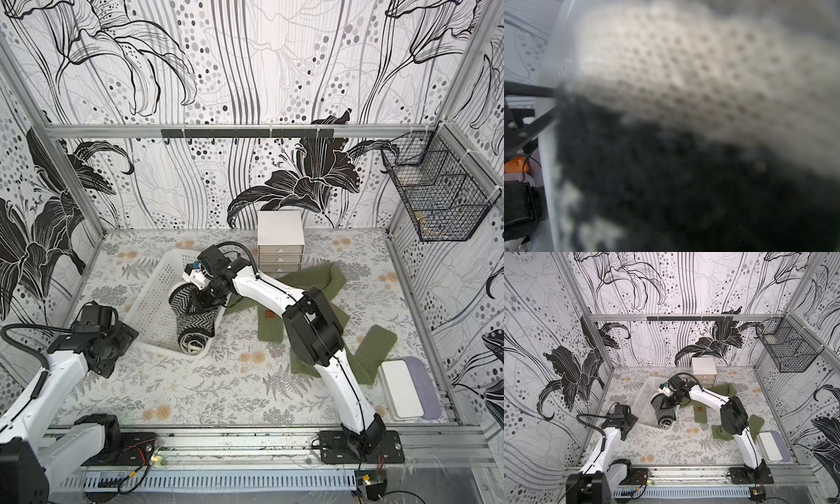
Q: From the camera, how far is the spot at pixel column 558, row 3? Use cm.
A: approx. 37 cm
Q: Which of the spot at pixel column 520, row 15 and the spot at pixel column 644, row 236 is at the greater distance from the camera?
A: the spot at pixel column 520, row 15
Q: Distance from camera to the spot at pixel column 531, row 217: does it exceed 51 cm? Write 1 for yes and 0 for no.
A: 0
Q: Is the spot at pixel column 513, row 93 nearer the camera than the spot at pixel column 690, row 246, or is it the reverse?
A: the spot at pixel column 690, row 246
Q: Tell me the distance from the viewpoint to the spot at pixel column 516, row 78. Use cm.
A: approx. 44 cm
Q: Straight-line distance, the spot at pixel column 690, row 246 to the spot at pixel column 520, row 15? Use cm.
A: approx. 53 cm
Q: Distance, the spot at pixel column 513, row 93 to the spot at pixel column 531, row 217? Use cm.
A: approx. 26 cm
